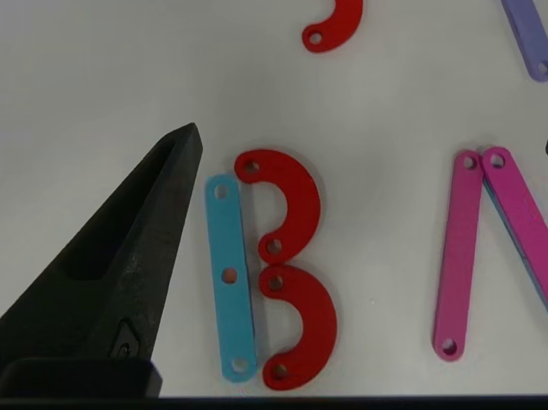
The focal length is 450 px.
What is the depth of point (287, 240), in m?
0.27
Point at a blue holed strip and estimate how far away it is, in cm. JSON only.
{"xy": [223, 193], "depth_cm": 27.3}
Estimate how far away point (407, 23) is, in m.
0.30
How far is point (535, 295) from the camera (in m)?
0.28
